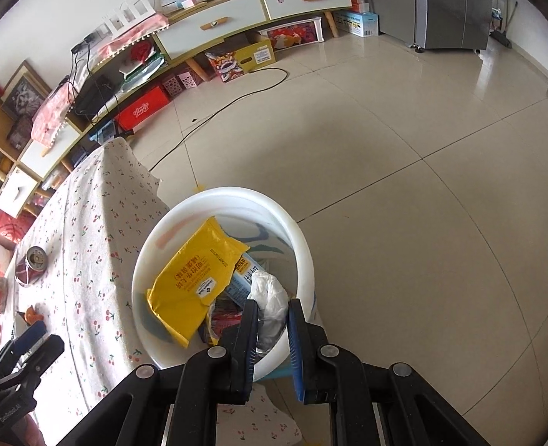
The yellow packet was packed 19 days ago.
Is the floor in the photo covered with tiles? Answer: Yes, the floor is covered with large beige tiles.
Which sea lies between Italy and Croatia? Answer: The Adriatic Sea lies between Italy and Croatia.
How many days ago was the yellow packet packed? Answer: 19 days ago
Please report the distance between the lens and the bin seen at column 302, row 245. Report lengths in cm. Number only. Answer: 18.0
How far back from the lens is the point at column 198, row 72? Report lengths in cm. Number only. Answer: 93.8
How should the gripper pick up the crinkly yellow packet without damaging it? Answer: Grip it gently by an edge and lift it slowly, so the packaging isn't crushed or torn.
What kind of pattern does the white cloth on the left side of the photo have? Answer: It has a scattered pattern of small floral-looking marks.
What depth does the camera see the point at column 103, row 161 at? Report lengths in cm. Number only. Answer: 33.9
